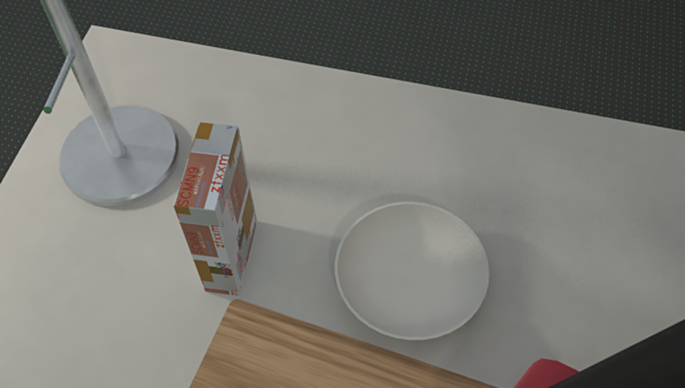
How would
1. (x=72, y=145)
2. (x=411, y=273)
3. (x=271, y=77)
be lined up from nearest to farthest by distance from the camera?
1. (x=411, y=273)
2. (x=72, y=145)
3. (x=271, y=77)

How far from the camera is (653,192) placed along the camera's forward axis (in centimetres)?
87.1

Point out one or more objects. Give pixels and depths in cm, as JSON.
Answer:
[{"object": "box", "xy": [217, 208], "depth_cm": 66.5}]

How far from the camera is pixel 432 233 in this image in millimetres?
828

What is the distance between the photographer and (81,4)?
218.6cm

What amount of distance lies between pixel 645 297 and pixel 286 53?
1448 millimetres

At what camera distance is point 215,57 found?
98.6 centimetres

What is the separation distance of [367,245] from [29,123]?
4.684ft

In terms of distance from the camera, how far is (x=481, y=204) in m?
0.864

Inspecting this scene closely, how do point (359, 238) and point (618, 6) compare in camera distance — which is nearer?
point (359, 238)

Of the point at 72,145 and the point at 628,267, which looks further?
the point at 72,145

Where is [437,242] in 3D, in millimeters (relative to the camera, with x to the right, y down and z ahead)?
(103, 53, 826)

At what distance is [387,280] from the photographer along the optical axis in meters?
0.809

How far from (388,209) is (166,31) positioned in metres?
1.490

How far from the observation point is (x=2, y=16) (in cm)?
216.2

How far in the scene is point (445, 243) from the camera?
2.698ft

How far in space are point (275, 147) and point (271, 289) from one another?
0.186 meters

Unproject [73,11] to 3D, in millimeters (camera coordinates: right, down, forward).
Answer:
(-766, -519, 2170)
